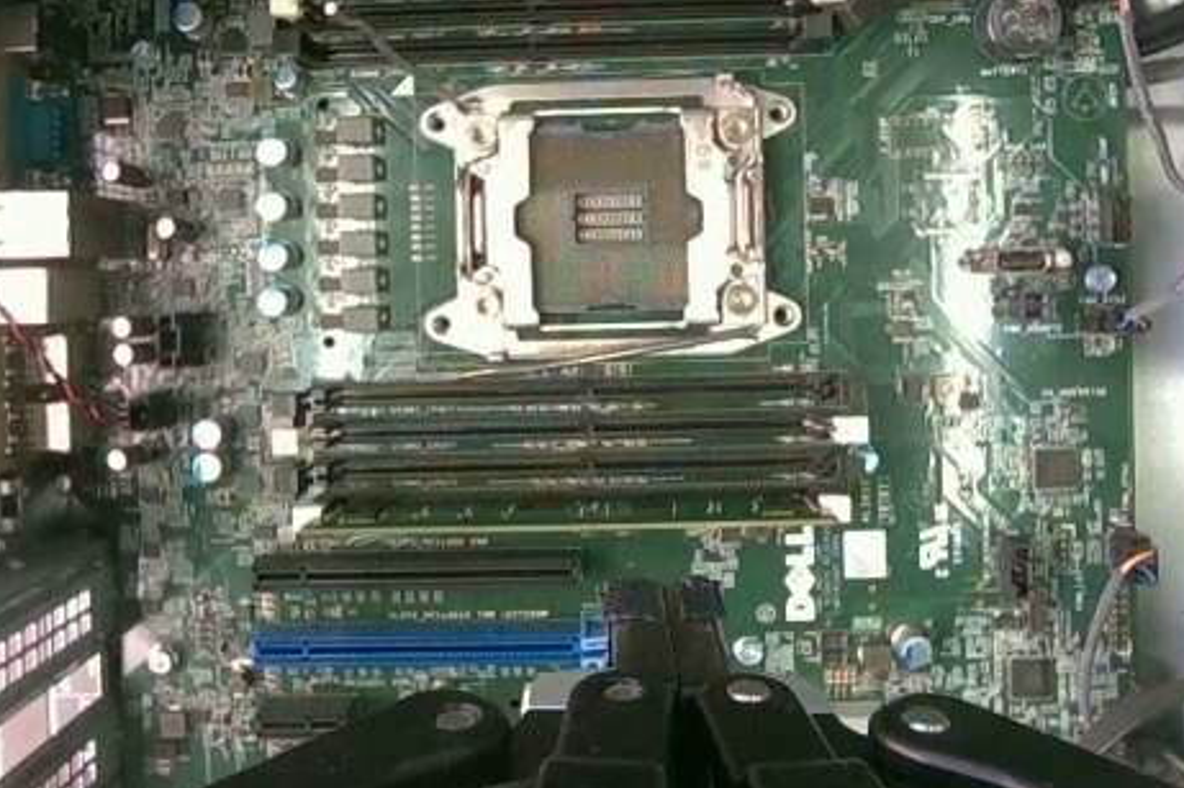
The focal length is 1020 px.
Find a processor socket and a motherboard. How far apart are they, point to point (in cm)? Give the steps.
Processor socket: at (609, 196), depth ~ 27.8 cm
Motherboard: at (540, 263), depth ~ 27.8 cm
Difference in the image plane ~ 2.6 cm
Depth difference = 27.8 - 27.8 = 0.0 cm
Total distance = sqrt(difference in the image plane**2 + depth difference**2) = sqrt(2.6**2 + 0.0**2) = 2.6 cm
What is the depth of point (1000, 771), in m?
0.09
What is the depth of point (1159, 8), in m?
0.29
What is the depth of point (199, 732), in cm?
28.5
